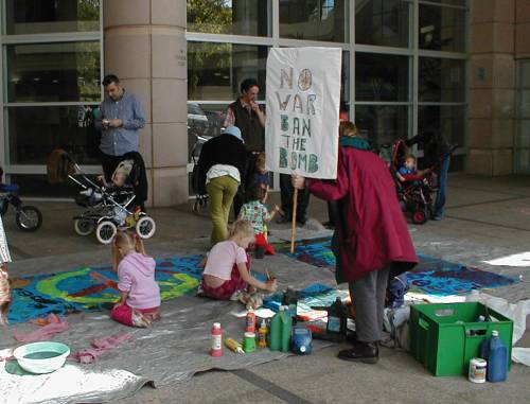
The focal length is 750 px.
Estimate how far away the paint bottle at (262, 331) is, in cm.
555.9
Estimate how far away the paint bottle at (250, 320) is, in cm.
564.5
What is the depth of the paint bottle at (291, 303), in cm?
639.1
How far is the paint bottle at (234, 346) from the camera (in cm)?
547.9
